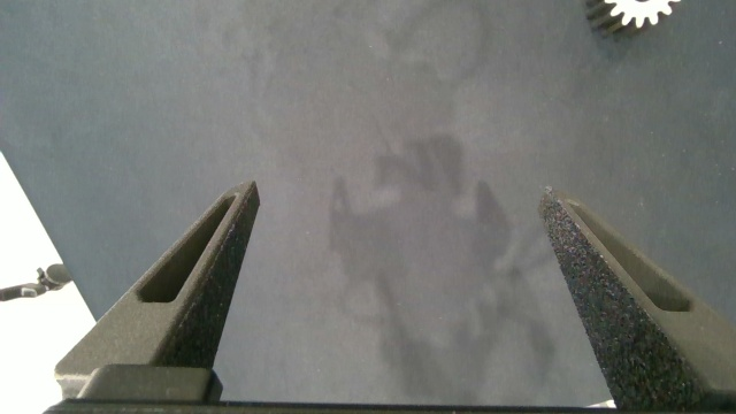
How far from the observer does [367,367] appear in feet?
0.996

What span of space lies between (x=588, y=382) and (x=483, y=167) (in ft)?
0.608

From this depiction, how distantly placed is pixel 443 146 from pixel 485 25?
84mm

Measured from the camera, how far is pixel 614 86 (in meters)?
0.246

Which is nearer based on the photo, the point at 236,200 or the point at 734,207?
the point at 236,200

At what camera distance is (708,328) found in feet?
0.239

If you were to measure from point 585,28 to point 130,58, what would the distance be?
32.4 centimetres

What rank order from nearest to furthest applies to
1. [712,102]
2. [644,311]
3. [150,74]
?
[644,311] < [712,102] < [150,74]

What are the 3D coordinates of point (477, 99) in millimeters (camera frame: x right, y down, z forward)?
(76, -74, 257)

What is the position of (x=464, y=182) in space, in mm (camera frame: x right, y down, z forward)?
(69, -17, 268)

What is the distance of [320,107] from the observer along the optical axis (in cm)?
27.1

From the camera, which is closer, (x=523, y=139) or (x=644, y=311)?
(x=644, y=311)

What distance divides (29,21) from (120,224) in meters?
0.167

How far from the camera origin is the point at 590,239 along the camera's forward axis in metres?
0.096

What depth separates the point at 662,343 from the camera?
71 mm

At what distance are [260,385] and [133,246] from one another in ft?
0.518

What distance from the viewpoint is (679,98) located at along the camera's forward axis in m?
0.242

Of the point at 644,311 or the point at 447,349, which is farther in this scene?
the point at 447,349

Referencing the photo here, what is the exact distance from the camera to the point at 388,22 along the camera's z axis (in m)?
0.255

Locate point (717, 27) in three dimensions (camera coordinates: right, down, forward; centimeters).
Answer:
(21.9, -11.3, 23.3)

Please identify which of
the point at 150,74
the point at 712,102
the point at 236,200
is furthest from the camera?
the point at 150,74

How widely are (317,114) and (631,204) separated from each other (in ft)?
0.755

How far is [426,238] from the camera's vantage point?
0.917 feet
